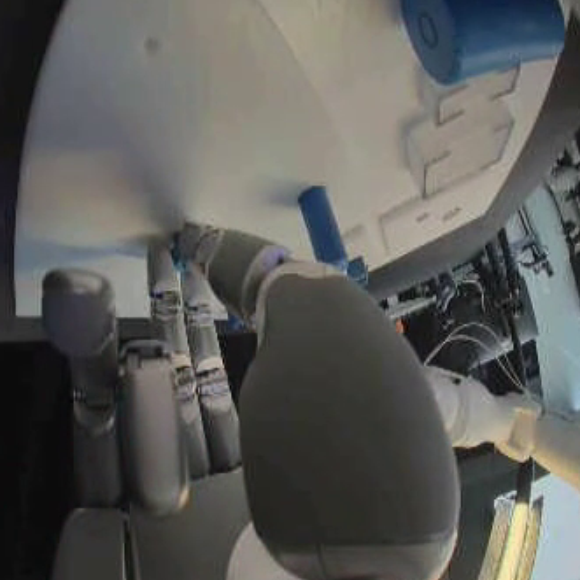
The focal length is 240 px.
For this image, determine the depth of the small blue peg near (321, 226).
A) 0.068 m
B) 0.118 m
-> B
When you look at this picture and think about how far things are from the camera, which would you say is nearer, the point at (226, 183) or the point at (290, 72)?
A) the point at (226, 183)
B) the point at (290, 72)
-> B
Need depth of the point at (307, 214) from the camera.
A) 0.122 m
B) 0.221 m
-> A
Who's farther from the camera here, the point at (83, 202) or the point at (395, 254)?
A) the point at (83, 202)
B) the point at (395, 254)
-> B
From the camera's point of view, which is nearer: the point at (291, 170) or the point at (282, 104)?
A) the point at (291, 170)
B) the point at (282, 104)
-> B
